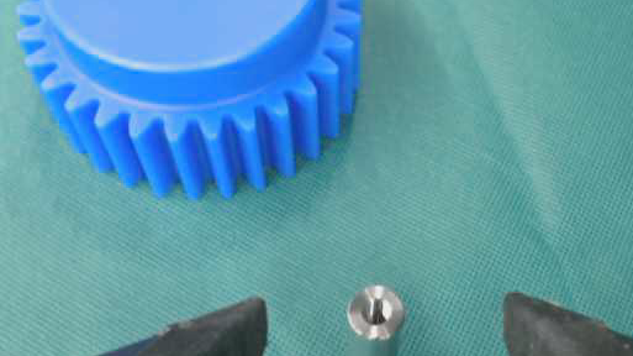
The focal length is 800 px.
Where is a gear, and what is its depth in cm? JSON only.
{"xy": [198, 67], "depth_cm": 15.5}
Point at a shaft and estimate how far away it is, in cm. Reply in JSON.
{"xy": [372, 345], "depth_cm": 15.3}
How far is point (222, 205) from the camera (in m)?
0.185
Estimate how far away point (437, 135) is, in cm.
19.6
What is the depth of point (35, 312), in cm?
17.2
